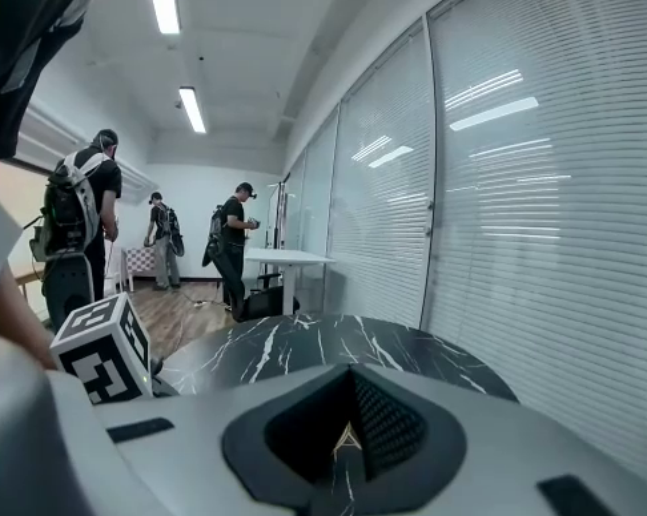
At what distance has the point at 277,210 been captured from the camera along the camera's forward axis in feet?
8.290

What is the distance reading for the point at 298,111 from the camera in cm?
326.2

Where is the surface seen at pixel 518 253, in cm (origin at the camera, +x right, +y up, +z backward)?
(53.3, 1.9, -40.7)

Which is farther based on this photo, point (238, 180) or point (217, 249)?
point (238, 180)

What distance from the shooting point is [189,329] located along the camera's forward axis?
6.168ft

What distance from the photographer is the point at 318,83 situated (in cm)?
232.2

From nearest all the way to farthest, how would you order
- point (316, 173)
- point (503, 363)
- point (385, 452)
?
point (385, 452) < point (503, 363) < point (316, 173)

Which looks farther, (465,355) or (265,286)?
(265,286)

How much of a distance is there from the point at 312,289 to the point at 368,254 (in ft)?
3.508

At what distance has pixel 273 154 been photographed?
420.2 centimetres

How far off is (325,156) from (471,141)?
1.580m

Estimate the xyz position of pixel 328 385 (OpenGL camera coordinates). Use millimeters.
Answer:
(1, -59, -84)

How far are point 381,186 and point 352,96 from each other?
3.498 ft

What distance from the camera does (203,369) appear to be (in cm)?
37.3

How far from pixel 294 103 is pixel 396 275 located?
361.8 centimetres

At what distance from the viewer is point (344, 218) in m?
1.457

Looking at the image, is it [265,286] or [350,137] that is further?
[265,286]

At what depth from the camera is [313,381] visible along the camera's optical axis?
0.283ft

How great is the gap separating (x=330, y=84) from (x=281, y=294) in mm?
2292

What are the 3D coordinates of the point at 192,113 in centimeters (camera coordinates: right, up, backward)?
(-197.3, 210.9, -239.7)

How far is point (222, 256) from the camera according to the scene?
1587 mm

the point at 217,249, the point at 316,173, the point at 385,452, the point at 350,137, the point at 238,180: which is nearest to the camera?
the point at 385,452

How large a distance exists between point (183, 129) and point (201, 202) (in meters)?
1.670
